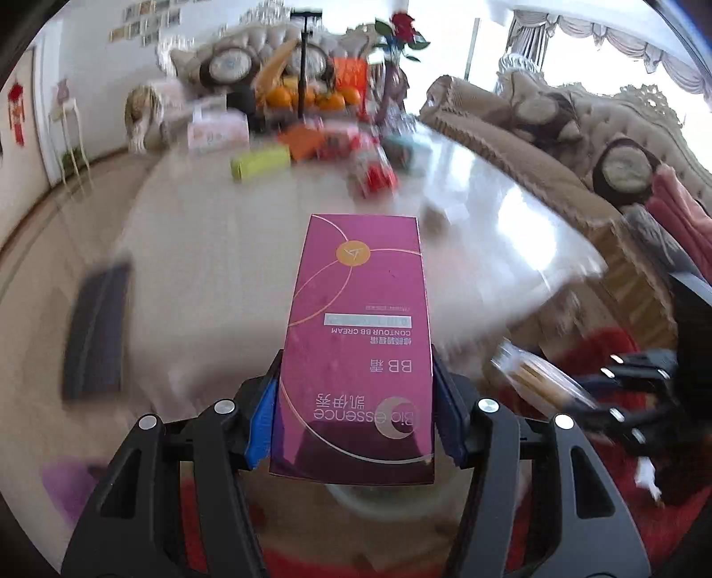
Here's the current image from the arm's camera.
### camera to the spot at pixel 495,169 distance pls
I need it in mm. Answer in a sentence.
It's 552 mm away.

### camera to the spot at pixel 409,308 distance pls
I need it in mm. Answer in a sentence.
It's 103 mm away.

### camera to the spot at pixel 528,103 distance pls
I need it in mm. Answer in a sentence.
It's 1114 mm away.

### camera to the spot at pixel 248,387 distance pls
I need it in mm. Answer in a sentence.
It's 83 mm away.

